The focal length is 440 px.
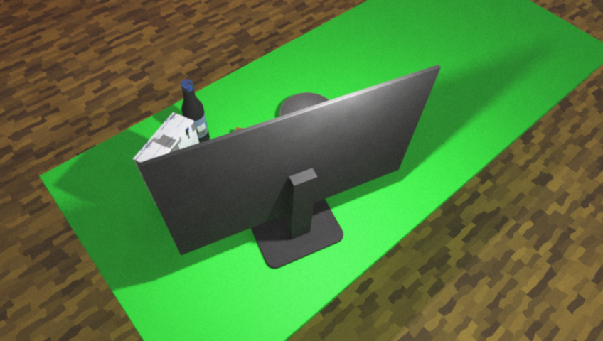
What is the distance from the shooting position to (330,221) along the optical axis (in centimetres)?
117.4

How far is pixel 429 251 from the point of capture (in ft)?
6.570

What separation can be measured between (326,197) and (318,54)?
659mm

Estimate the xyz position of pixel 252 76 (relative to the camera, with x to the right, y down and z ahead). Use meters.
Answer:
(-0.164, -0.317, 1.474)

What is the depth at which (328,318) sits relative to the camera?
5.958 ft

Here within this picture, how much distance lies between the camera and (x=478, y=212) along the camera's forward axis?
2127mm

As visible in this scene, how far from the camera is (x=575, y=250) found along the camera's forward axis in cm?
203.6

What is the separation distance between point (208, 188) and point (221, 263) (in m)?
0.341

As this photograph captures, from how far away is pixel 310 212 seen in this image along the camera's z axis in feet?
3.471

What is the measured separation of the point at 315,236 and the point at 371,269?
0.882m

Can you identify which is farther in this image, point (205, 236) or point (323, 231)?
point (323, 231)

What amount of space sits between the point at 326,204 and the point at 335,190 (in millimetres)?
125

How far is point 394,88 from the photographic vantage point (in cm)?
84.0

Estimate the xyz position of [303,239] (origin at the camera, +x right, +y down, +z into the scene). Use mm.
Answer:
(5, 179, 1142)

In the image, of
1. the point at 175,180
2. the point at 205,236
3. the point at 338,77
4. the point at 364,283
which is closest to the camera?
the point at 175,180

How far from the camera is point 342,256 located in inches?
44.54

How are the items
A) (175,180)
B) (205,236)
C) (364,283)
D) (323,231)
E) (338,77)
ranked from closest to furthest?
(175,180) < (205,236) < (323,231) < (338,77) < (364,283)

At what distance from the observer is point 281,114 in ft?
4.354

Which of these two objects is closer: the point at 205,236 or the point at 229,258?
the point at 205,236

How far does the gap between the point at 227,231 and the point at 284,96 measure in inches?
23.01

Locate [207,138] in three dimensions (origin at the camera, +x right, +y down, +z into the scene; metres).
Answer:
(-0.279, -0.096, 1.298)

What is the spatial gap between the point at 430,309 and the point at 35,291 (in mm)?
1659

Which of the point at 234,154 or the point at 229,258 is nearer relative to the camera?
the point at 234,154
